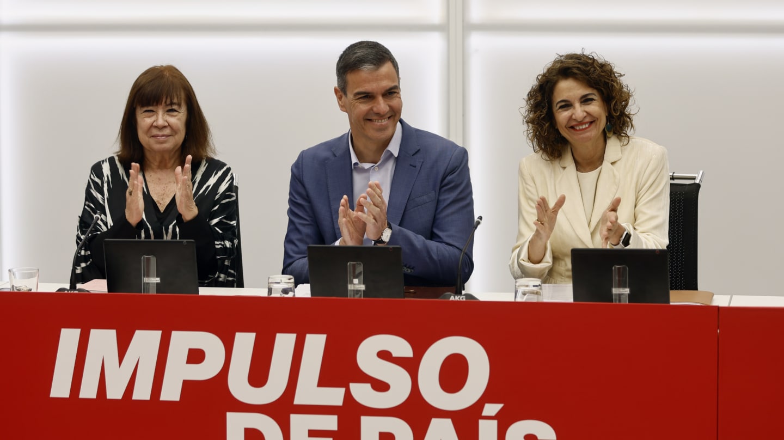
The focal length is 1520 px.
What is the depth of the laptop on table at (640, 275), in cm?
370.5
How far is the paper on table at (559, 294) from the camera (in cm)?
457.8
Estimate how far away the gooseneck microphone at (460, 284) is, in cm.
415.6
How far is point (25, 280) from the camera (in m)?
4.367
